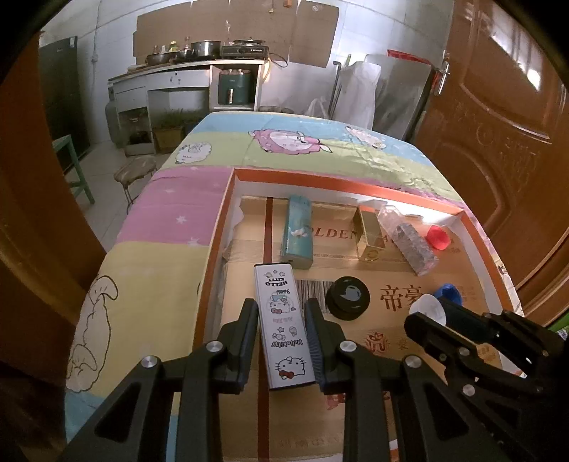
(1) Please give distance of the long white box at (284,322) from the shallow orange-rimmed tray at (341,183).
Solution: 14.8 cm
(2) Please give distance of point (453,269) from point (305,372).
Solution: 20.2 cm
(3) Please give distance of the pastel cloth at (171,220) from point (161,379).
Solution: 15.4 cm
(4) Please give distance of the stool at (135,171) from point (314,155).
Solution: 103.5 cm
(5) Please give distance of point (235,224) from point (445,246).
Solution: 22.9 cm
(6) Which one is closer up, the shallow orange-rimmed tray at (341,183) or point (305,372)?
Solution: point (305,372)
